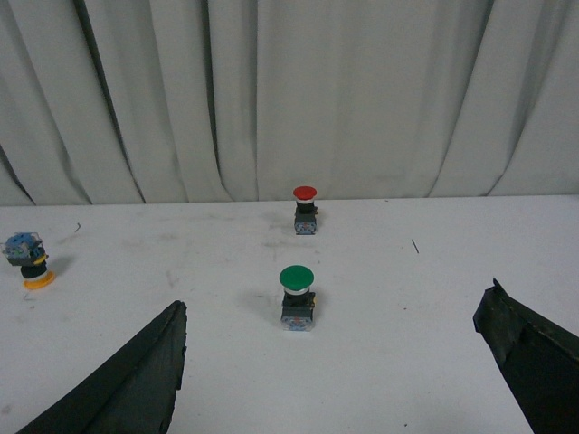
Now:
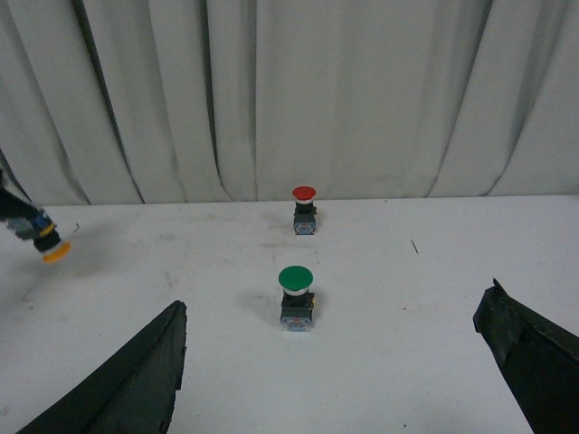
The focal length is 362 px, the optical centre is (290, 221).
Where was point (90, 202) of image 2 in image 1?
[91, 202]
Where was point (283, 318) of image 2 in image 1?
[284, 318]
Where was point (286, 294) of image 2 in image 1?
[287, 293]
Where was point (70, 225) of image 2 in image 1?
[71, 225]
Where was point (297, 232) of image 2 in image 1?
[298, 232]
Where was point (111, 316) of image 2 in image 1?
[112, 315]
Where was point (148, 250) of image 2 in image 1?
[149, 250]
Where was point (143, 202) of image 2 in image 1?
[144, 201]
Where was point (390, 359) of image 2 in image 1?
[391, 359]
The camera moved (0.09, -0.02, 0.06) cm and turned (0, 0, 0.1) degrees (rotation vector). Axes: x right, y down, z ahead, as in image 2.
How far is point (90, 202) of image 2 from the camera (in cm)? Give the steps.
Same point in image 1: (91, 202)
Lens distortion: small
Corrected for the turn = (91, 202) rotated by (0, 0, -0.1) degrees = (91, 202)
Parallax in x = 91 - 90 = 1 px, too small to triangulate
Depth: about 71.4 cm
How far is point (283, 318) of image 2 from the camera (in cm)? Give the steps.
Same point in image 1: (284, 318)
Lens distortion: small
Corrected for the turn = (284, 318) rotated by (0, 0, -0.1) degrees = (284, 318)
Parallax in x = 284 - 283 = 1 px, too small to triangulate
Depth: about 41.2 cm
